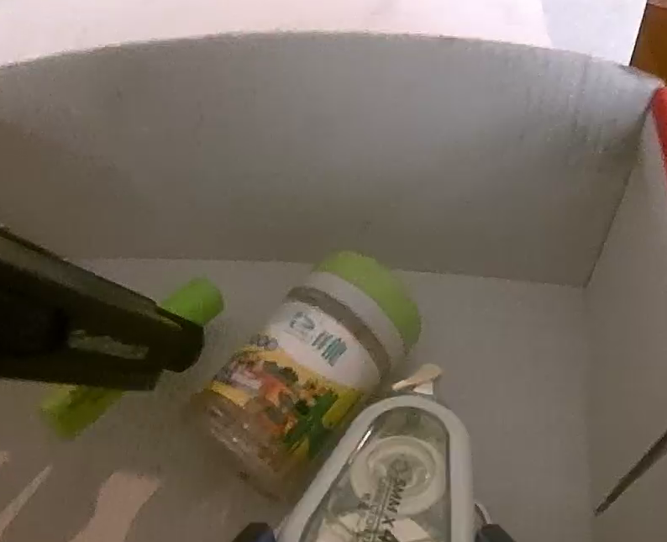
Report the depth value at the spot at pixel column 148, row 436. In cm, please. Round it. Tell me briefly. It's 23 cm away.
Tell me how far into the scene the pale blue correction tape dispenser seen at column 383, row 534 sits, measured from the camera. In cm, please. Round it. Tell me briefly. Estimated at 13 cm.
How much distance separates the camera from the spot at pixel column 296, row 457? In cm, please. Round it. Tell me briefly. The camera is 19 cm from the spot at pixel column 296, row 457.
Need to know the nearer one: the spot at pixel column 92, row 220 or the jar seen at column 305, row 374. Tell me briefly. The closer one is the jar seen at column 305, row 374.
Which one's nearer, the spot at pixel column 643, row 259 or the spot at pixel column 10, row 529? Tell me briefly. The spot at pixel column 643, row 259, it seems.
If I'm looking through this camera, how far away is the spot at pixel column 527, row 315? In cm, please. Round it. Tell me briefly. About 25 cm from the camera.
